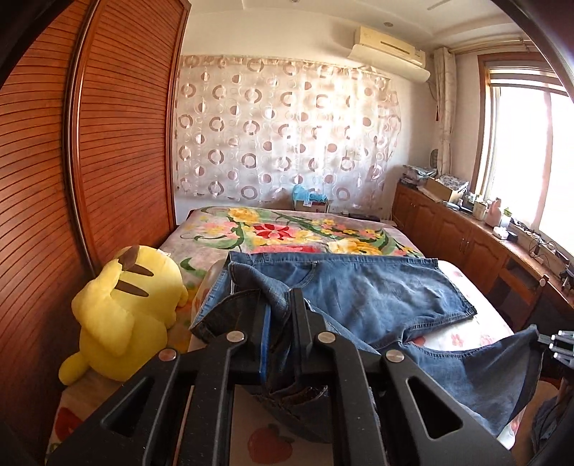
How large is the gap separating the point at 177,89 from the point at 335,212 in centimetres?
193.3

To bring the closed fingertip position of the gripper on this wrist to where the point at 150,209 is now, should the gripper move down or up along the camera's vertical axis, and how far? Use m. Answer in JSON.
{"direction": "up", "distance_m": 0.183}

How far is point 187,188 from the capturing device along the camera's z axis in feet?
6.391

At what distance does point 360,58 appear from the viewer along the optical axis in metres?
1.420

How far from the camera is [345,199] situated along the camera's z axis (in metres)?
2.091

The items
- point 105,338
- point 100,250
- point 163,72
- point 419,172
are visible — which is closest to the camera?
point 105,338

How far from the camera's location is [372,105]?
1688mm

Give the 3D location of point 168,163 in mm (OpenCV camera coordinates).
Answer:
(-602, -412, 1027)

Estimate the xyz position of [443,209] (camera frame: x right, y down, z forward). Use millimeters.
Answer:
(1305, -251, 1427)

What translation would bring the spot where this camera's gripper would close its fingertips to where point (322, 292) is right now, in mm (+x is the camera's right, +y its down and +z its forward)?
(71, 56, 246)

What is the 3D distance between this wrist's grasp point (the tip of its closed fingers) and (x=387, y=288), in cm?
35.0

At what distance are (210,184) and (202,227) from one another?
3.339 ft

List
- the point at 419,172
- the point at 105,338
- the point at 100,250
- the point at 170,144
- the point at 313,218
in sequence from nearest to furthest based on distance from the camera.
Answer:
the point at 105,338 < the point at 100,250 < the point at 170,144 < the point at 313,218 < the point at 419,172

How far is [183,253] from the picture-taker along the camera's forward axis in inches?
31.99

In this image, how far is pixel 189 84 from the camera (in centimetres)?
148.3

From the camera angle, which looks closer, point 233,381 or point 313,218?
point 233,381

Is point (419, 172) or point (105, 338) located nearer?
point (105, 338)

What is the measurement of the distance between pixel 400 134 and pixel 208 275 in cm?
226.0

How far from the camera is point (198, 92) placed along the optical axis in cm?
153.6

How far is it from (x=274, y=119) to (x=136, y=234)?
152.1 cm

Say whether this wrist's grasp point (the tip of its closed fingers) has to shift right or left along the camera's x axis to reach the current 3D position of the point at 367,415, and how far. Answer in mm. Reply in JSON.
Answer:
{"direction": "right", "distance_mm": 22}

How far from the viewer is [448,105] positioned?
1353mm

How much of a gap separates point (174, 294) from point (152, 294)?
8.0 cm

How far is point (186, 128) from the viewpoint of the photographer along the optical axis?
1674 mm

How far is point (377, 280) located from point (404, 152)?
2083 millimetres

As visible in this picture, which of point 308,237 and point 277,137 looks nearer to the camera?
point 308,237

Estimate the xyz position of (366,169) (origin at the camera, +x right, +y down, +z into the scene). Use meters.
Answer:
(0.821, -0.693, 1.959)
